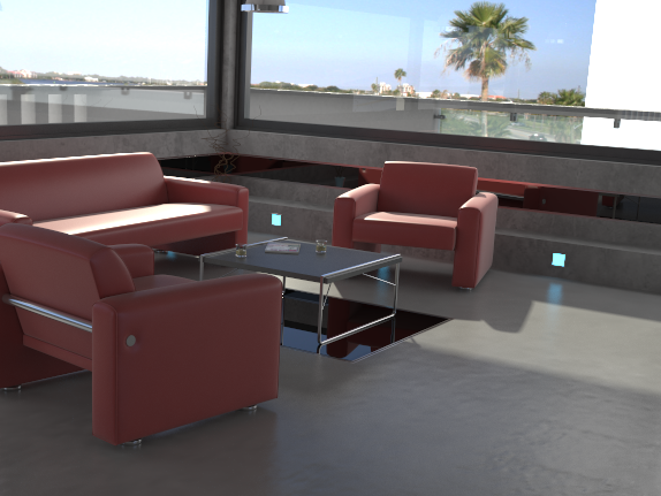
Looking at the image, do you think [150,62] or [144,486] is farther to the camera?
[150,62]

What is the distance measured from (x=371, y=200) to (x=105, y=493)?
5.04 metres

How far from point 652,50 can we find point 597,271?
6.19ft

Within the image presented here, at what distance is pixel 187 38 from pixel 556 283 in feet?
14.6

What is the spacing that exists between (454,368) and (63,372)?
2217 millimetres

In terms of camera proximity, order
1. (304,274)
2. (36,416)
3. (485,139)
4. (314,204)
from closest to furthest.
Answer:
1. (36,416)
2. (304,274)
3. (485,139)
4. (314,204)

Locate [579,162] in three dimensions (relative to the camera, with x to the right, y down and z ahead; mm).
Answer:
(2132, -724, 8988)

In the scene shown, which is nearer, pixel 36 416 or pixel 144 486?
pixel 144 486

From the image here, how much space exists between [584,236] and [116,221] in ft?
13.5

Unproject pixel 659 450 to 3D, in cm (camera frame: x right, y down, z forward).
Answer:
(152, 94, 480)

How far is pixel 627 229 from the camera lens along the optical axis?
8.85 m

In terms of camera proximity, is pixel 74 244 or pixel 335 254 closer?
pixel 74 244

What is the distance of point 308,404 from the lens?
16.9ft

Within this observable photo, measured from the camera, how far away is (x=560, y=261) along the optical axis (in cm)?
877

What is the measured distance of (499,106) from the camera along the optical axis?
9.50 meters

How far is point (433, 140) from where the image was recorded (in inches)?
386

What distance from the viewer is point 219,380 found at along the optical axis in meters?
4.74

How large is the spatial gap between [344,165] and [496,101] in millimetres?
1611

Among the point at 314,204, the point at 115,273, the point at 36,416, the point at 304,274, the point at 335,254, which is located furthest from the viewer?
the point at 314,204

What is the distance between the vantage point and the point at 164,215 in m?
7.66

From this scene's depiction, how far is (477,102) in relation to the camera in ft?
31.5

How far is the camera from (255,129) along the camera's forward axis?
1081cm

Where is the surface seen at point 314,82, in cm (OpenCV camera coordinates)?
(-16, -167, 1046)
